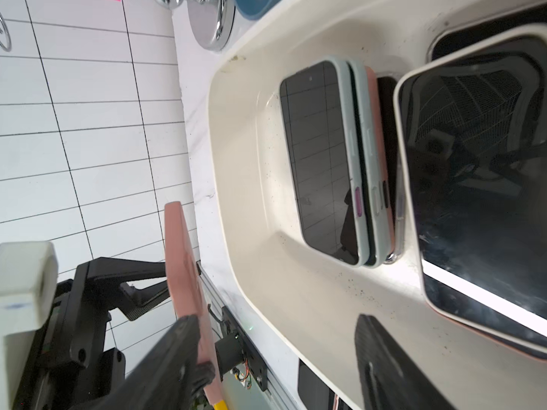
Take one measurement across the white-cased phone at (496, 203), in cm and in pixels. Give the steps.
True span ≈ 16.0 cm
Edge pixels: (480, 42), (512, 346)
Span in pixels = sqrt((512 - 480)^2 + (346 - 42)^2) = 306 px
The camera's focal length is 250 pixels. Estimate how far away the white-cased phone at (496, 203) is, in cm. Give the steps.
Depth = focal length * true span / span in pixels = 250 * 16.0 / 306 = 13.1 cm
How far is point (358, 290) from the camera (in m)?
0.27
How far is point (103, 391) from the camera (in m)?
0.17
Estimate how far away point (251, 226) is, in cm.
37.4
